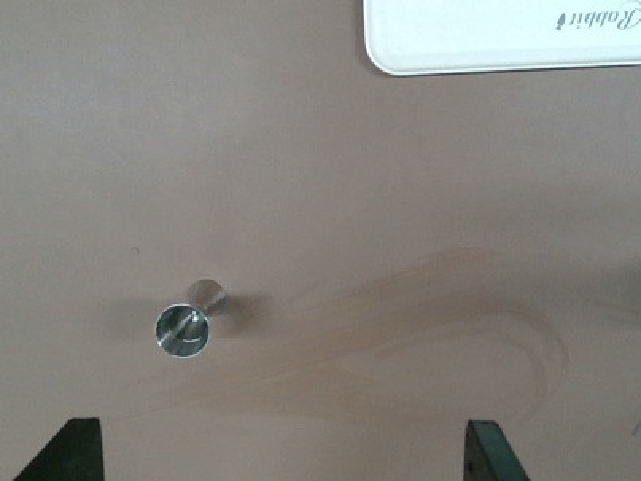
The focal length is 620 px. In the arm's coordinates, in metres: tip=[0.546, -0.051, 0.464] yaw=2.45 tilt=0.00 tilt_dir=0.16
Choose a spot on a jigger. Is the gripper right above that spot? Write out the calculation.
Jigger: at (182, 327)
Where the gripper would land: (315, 242)
Offset right in the picture ≈ -0.115 m
Offset up in the picture ≈ -0.060 m
Picture right, in the arm's axes = (cos(yaw), sin(yaw)) = (cos(2.45), sin(2.45)) = (-0.770, 0.638)
Picture up, in the arm's axes = (-sin(yaw), cos(yaw)) = (-0.638, -0.770)
Move = offset right · picture right + offset up · picture up = -0.115 · (-0.770, 0.638) + (-0.060) · (-0.638, -0.770) = (0.127, -0.027) m
New position = tip + move = (0.546, -0.051) + (0.127, -0.027) = (0.673, -0.078) m
Distance to move = √(0.127² + (-0.027)²) = 0.130 m
Lined up (within 0.02 m)? 0.130 ≥ 0.02, so no
